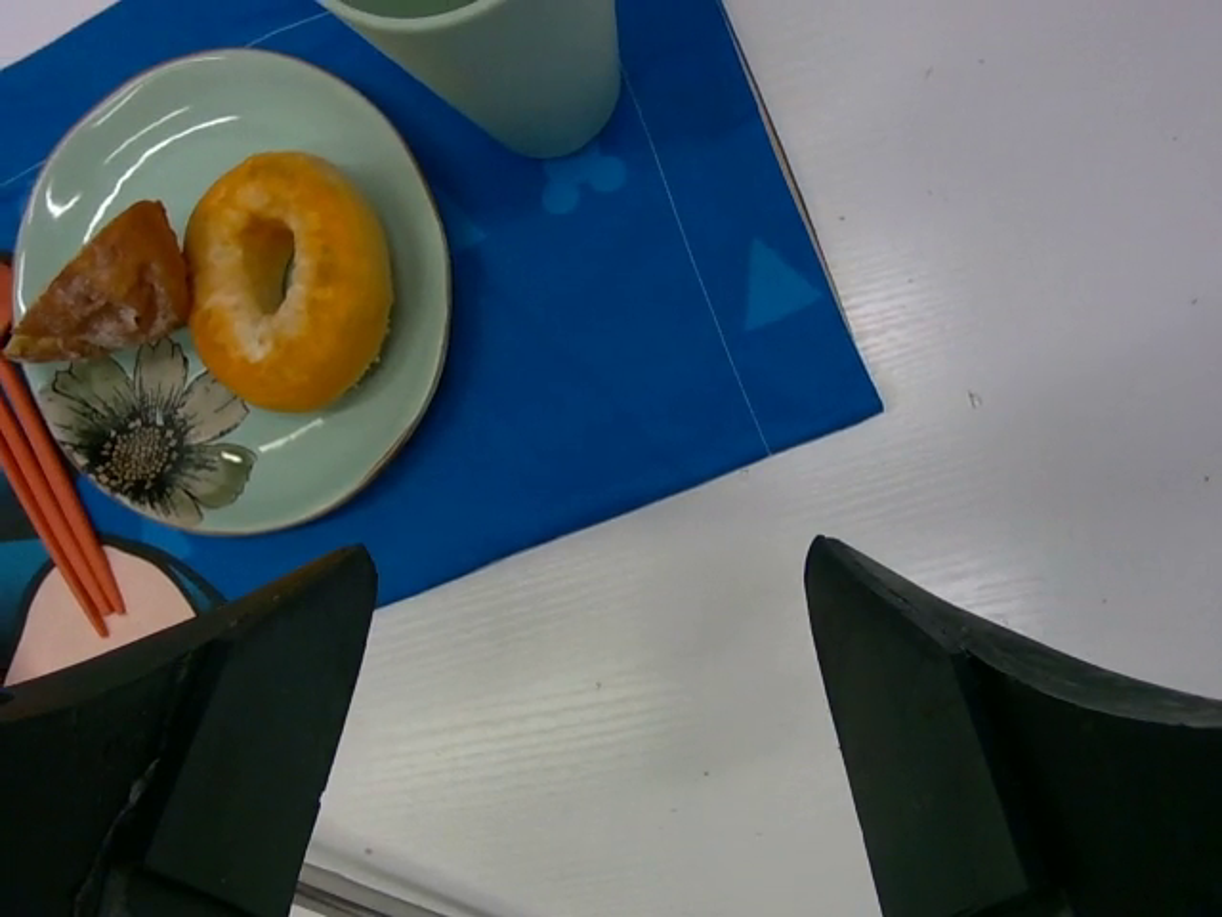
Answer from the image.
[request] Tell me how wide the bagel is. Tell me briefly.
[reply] About 7.8 centimeters, judging by the image.
